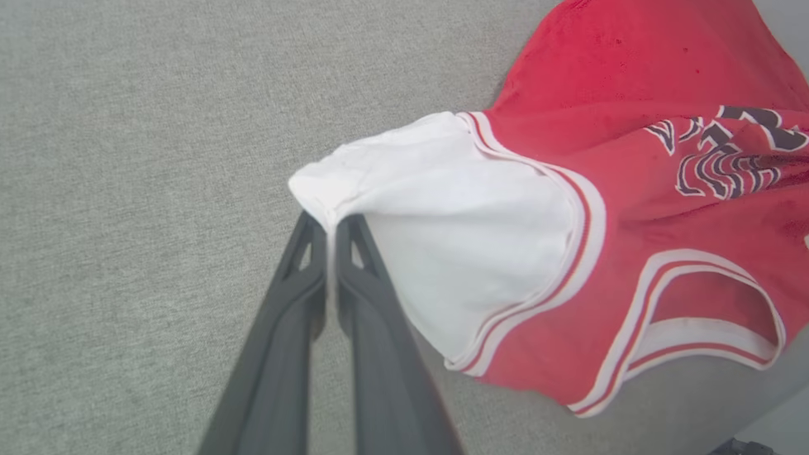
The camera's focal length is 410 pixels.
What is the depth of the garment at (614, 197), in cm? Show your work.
True size ≈ 21.8 cm
Endpoints: (506, 79), (767, 365)
Size in the image = √((767 - 506)² + (365 - 79)²) = 387 px
Distance = focal length · true size / size in the image = 410 · 21.8 / 387 = 23.1 cm
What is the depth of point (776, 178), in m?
0.240
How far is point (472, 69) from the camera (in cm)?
28.7
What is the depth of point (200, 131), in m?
0.241
